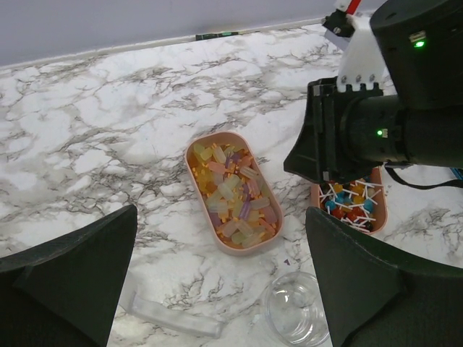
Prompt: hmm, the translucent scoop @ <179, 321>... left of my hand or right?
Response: The answer is left.

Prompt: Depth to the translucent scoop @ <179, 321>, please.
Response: Its depth is about 36 centimetres.

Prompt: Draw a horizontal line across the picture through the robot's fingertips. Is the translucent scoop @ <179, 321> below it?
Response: Yes.

